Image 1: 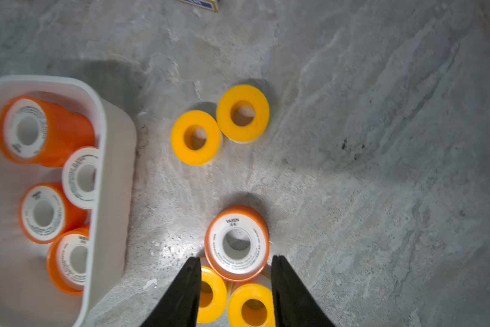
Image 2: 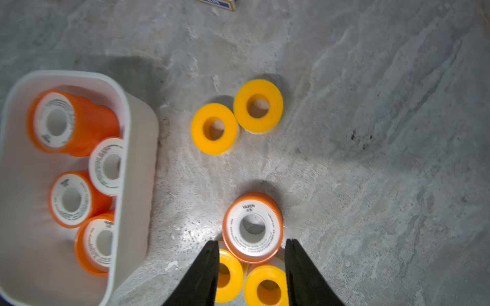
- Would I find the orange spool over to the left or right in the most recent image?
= left
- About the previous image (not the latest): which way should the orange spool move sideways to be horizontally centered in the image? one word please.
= right
